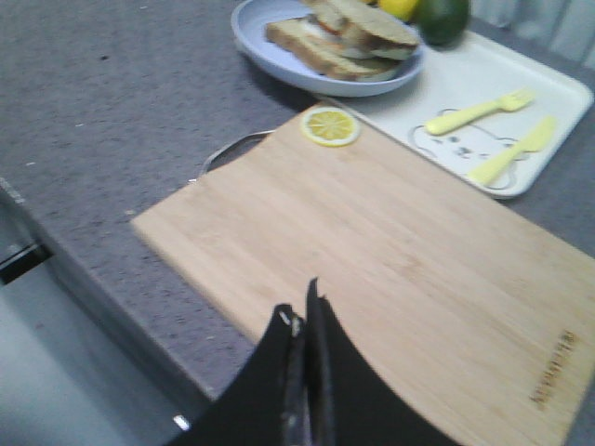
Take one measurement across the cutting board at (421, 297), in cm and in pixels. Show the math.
Physical span ≈ 32.0 cm
Edges: (209, 173), (584, 393)
Span in pixels = sqrt((584 - 209)^2 + (393 - 173)^2) = 435 px
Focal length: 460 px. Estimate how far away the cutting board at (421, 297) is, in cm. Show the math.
Depth = focal length * physical span / span in pixels = 460 * 32.0 / 435 = 33.8 cm
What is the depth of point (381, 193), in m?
0.41
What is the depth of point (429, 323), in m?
0.32
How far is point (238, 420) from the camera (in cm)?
6.7
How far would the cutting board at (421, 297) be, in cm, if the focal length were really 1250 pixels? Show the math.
Depth = focal length * physical span / span in pixels = 1250 * 32.0 / 435 = 92.0 cm
